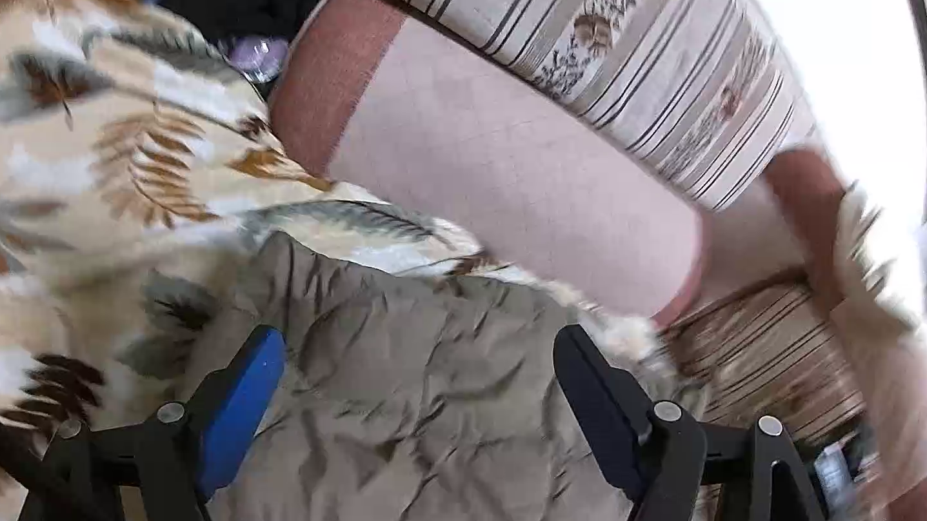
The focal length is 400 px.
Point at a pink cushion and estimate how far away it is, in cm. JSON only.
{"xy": [442, 133], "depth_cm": 44.9}
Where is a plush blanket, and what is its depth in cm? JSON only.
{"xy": [98, 176], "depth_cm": 27.5}
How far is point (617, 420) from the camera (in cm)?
7.4
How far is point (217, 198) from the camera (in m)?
0.34
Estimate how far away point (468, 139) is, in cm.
45.7
